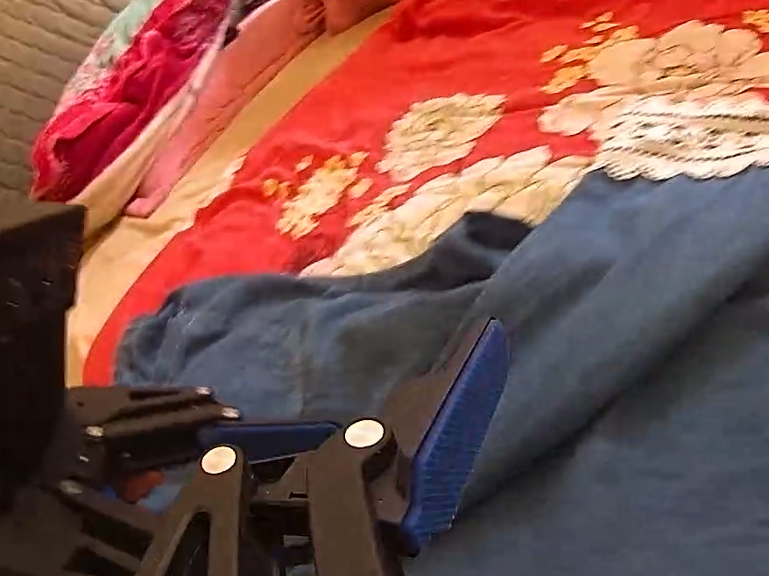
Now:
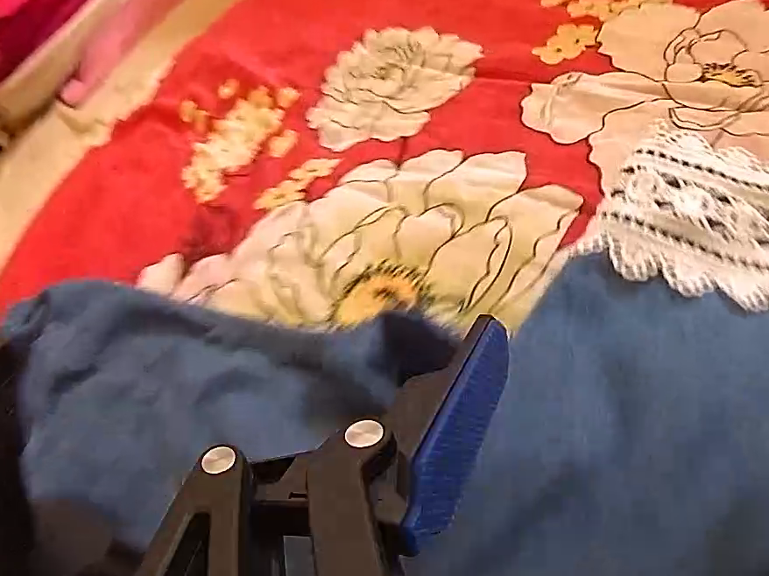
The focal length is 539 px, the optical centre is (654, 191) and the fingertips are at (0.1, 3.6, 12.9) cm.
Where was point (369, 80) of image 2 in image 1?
[421, 133]
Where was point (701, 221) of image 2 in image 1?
[664, 142]
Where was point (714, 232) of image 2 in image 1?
[673, 146]
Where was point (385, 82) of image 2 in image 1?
[435, 132]
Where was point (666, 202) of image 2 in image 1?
[642, 136]
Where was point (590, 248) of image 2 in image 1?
[594, 169]
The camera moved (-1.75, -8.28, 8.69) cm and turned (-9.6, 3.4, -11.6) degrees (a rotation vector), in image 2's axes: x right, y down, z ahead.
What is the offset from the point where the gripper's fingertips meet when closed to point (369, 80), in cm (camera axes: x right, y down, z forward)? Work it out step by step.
In image 1: (421, 133)
Lens distortion: large, but it mostly cancels out here
Without the rotation = (421, 133) rotated by (9.6, -3.4, 11.6) degrees = (399, -16)
Shift in y = -16 - 80 = -96 px
Pixels from centre = -16 - 191 = -207 px
Depth = (focal length × move down - pixels from centre × move ahead) / shift = (539 × (-8.28) - (-207) × 8.69) / (-96) = (-4462.92 - (-1798.83)) / (-96) = -2664.09 / (-96) = 27.8 cm
Right of the camera ≈ -16.7 cm
Down from the camera ≈ -6.5 cm
Offset = (right, down, depth) - fingertips = (-16.7, -6.5, 27.8) - (0.1, 3.6, 12.9) = (-16.8, -10.1, 14.9) cm
Between the fingers? no
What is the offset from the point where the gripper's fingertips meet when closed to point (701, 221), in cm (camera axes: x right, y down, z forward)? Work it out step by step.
In image 1: (664, 142)
Lens distortion: small
Without the rotation = (664, 142) rotated by (9.6, -3.4, 11.6) degrees = (651, 49)
Shift in y = 49 - 221 = -172 px
Pixels from centre = 49 - 191 = -142 px
Depth = (focal length × move down - pixels from centre × move ahead) / shift = (539 × (-8.28) - (-142) × 8.69) / (-172) = (-4462.92 - (-1233.98)) / (-172) = -3228.94 / (-172) = 18.8 cm
Right of the camera = (x - centre x) × depth / focal length = (701 - 654) × 18.8 / 539 = 1.6 cm
Down from the camera = (y - centre y) × depth / focal length = (221 - 191) × 18.8 / 539 = 1.0 cm
Offset = (right, down, depth) - fingertips = (1.6, 1.0, 18.8) - (0.1, 3.6, 12.9) = (1.5, -2.6, 5.9) cm
Between the fingers? no
